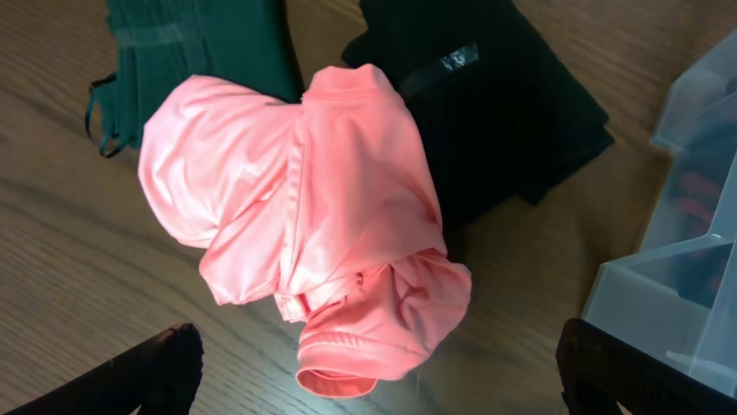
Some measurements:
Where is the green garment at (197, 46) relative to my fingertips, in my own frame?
left 12.7 cm; up 5.9 cm; forward 22.5 cm
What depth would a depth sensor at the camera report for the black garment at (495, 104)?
about 25.2 cm
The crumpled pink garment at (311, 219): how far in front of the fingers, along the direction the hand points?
about 12.8 cm
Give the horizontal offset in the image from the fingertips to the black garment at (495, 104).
right 8.5 cm
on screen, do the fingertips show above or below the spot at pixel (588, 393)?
above
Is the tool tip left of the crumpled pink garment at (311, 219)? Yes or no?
no
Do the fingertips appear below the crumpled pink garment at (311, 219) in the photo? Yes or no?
yes
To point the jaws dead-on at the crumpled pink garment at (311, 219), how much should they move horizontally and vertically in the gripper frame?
left 3.5 cm; down 3.3 cm
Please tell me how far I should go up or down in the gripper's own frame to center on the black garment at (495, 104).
up 2.4 cm
